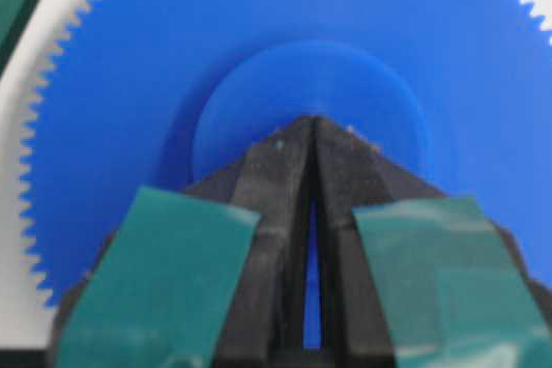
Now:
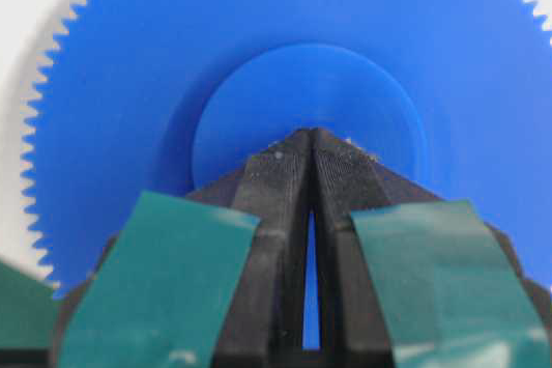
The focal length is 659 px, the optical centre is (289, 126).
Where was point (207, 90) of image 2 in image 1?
moved
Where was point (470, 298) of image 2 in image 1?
on the gripper
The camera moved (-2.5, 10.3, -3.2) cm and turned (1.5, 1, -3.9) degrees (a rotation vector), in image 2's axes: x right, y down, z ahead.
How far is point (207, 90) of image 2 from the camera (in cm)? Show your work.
In image 1: it moved, so can't triangulate
Depth ≈ 16.5 cm
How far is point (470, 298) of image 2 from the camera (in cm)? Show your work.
In image 1: it moves with the camera, so can't triangulate
Depth ≈ 6.9 cm
